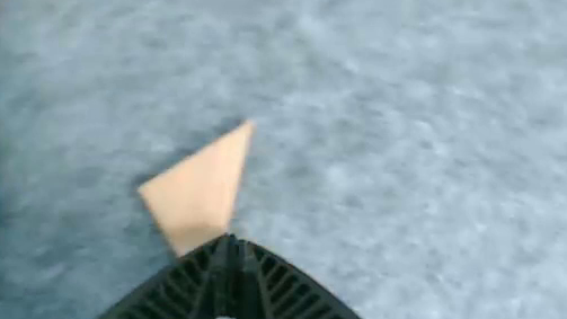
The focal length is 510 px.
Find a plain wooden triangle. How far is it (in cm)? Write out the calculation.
Location: (191, 200)
Edges: (193, 155), (230, 216)
Size in pixels = √((230 - 193)² + (216 - 155)²) = 71 px
Actual size ≈ 1.8 cm
Distance from the camera = focal length · actual size / size in pixels = 510 · 1.8 / 71 = 12.9 cm
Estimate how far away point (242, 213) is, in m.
0.138
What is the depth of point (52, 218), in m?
0.136
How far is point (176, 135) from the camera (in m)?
0.140
